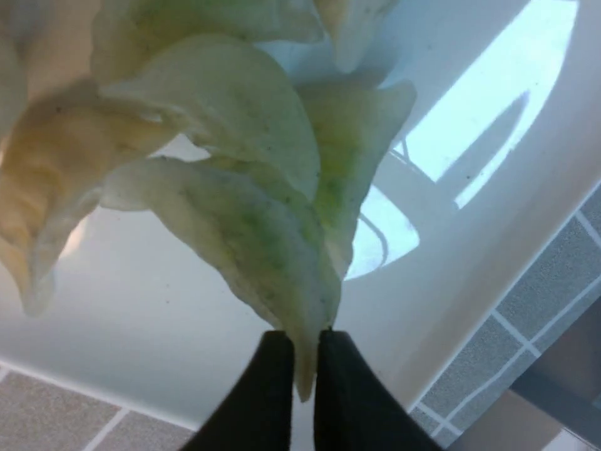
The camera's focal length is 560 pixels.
Find a pale green dumpling. Give the pixel, then the depth in cm. If something is missing from the image, reply "unknown".
253,250, 12.4cm
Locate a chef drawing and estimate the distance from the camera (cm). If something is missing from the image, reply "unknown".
unknown
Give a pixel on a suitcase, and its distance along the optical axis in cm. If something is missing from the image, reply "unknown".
unknown
